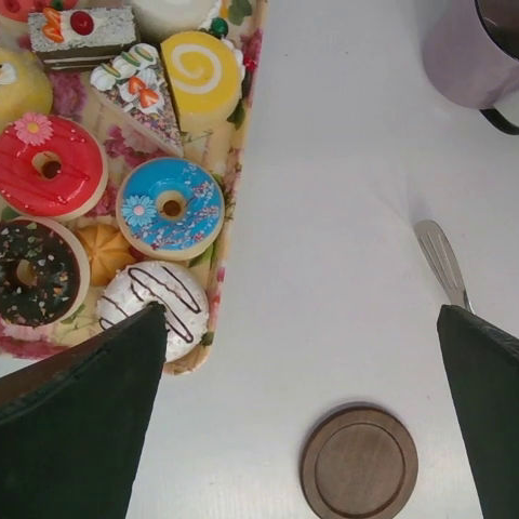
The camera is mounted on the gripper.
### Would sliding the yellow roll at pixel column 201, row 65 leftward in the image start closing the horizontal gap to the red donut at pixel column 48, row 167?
yes

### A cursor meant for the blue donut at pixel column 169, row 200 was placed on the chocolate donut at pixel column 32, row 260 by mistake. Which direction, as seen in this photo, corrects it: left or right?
right

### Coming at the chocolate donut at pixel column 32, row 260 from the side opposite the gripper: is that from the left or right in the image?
left

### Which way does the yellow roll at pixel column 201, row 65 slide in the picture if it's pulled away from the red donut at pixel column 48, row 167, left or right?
right

